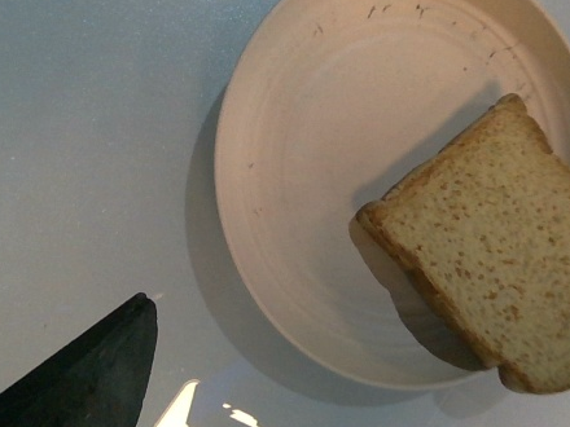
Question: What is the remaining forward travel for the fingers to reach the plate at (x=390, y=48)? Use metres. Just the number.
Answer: 0.210

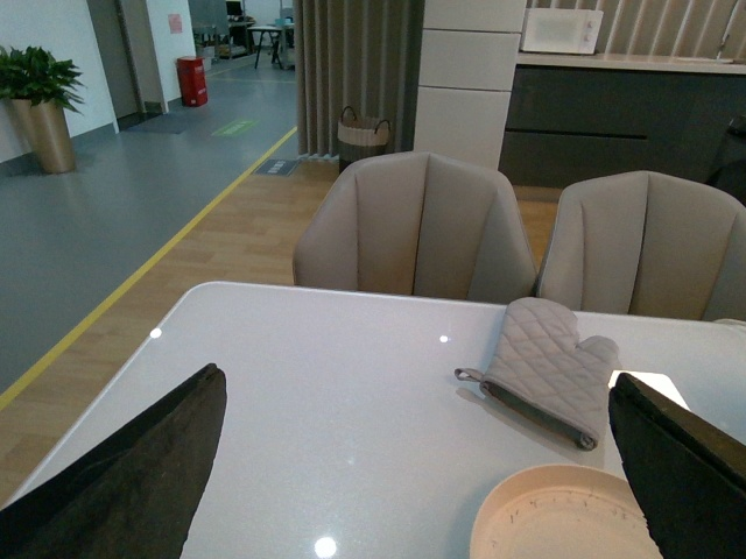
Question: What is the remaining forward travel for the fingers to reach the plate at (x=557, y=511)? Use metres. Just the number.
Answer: 0.192

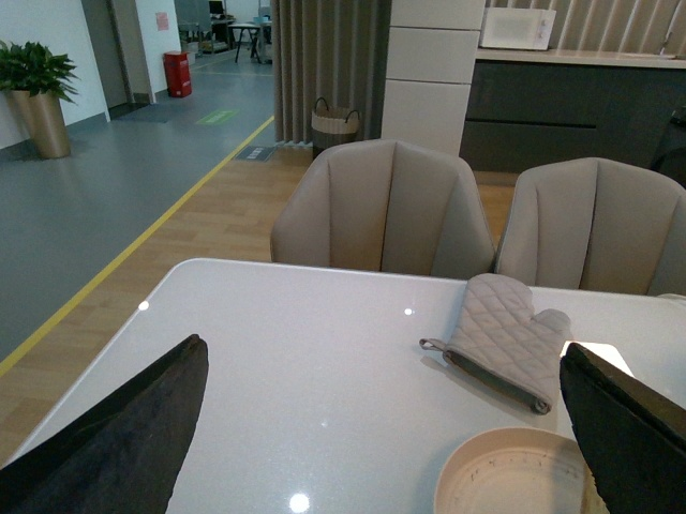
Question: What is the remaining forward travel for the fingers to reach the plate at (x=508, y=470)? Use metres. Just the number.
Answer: 0.191

